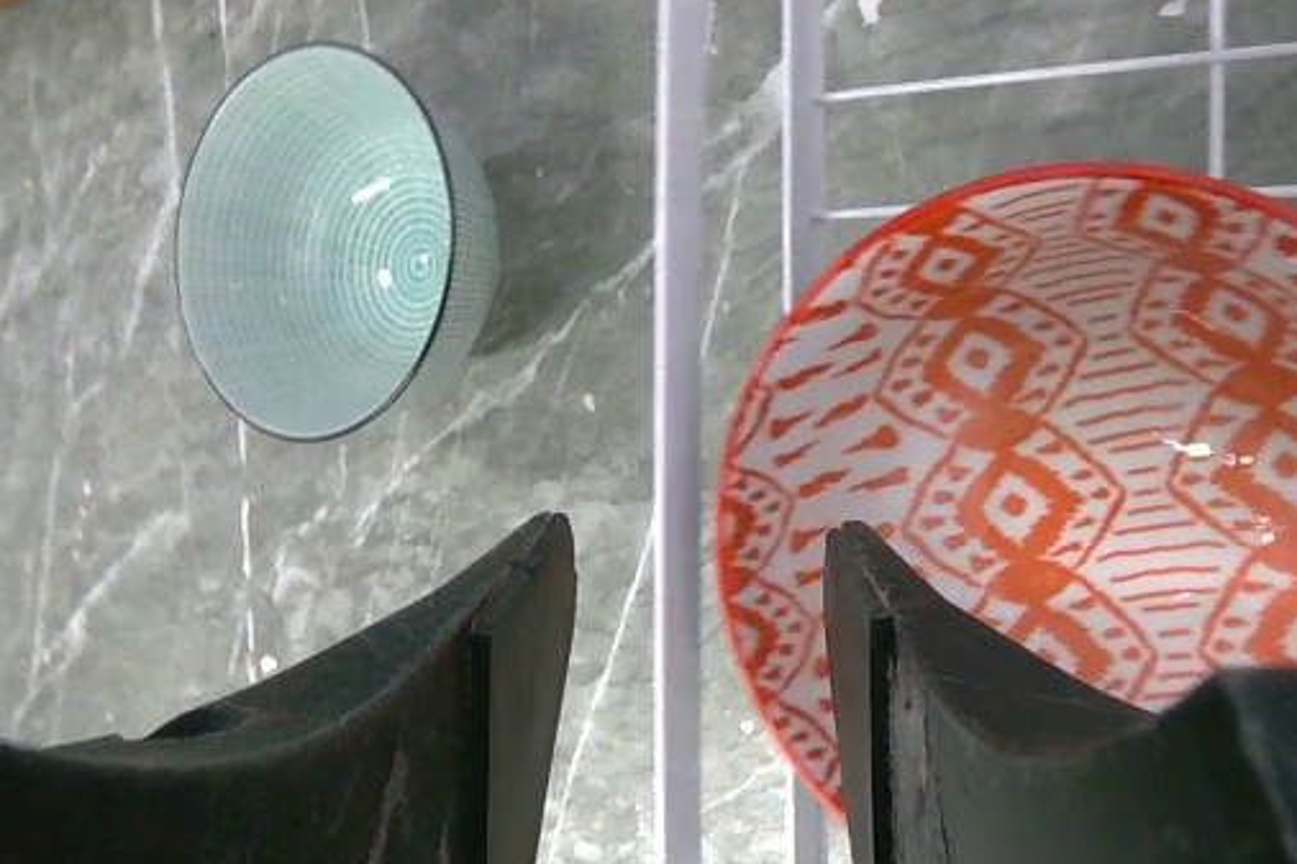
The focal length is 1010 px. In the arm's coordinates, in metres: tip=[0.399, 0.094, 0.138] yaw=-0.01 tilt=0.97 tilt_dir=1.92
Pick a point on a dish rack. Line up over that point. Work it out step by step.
Dish rack: at (675, 590)
Where the gripper would land: (805, 510)
Error right in the image ≈ -0.020 m
Error up in the image ≈ -0.014 m
Image right, in the arm's axes = (cos(yaw), sin(yaw)) = (cos(-0.01), sin(-0.01)) = (1.000, -0.010)
Image up, in the arm's axes = (-sin(yaw), cos(yaw)) = (0.010, 1.000)
Move = error right × image right + error up × image up = -0.020 × (1.000, -0.010) + (-0.014) × (0.010, 1.000) = (-0.020, -0.014) m
Goal = tip + move = (0.399, 0.094) + (-0.020, -0.014) = (0.379, 0.080) m
Distance to move = √((-0.020)² + (-0.014)²) = 0.024 m
Lined up already (within 0.02 m)? 0.024 ≥ 0.02, so no
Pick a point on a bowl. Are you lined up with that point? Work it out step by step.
Bowl: at (1141, 411)
Where the gripper would land: (805, 510)
Error right in the image ≈ 0.053 m
Error up in the image ≈ 0.019 m
Image right, in the arm's axes = (cos(yaw), sin(yaw)) = (cos(-0.01), sin(-0.01)) = (1.000, -0.010)
Image up, in the arm's axes = (-sin(yaw), cos(yaw)) = (0.010, 1.000)
Move = error right × image right + error up × image up = 0.053 × (1.000, -0.010) + 0.019 × (0.010, 1.000) = (0.053, 0.018) m
Goal = tip + move = (0.399, 0.094) + (0.053, 0.018) = (0.452, 0.112) m
Distance to move = √(0.053² + 0.018²) = 0.056 m
Lined up (within 0.02 m)? 0.056 ≥ 0.02, so no
